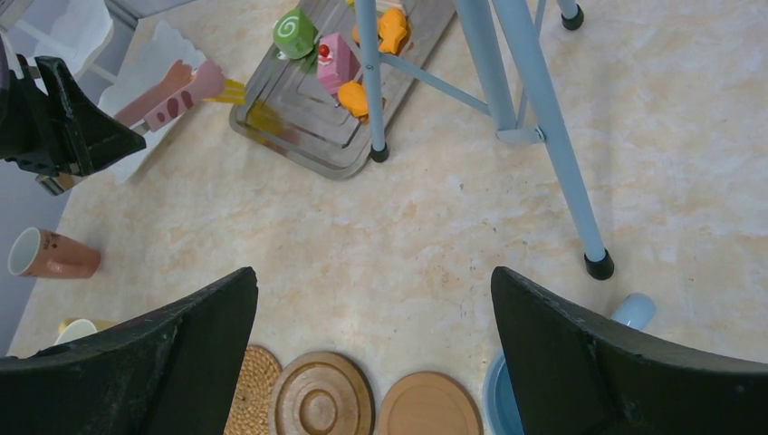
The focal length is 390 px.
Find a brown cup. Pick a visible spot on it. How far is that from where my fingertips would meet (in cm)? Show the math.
Where the fingertips would meet: pixel (373, 274), depth ≈ 14.9 cm
Brown cup: pixel (49, 256), depth ≈ 53.8 cm
Ahead = object depth − fingertip depth = 53.8 − 14.9 = 38.9 cm
Right of the fingertips ≈ -46.2 cm
Down from the fingertips ≈ 2.9 cm
Total distance = √(ahead² + right² + down²) = √(38.9² + (-46.2)² + 2.9²) = 60.5 cm
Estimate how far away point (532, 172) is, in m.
0.363
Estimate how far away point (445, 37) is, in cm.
45.9
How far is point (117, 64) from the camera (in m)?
0.803
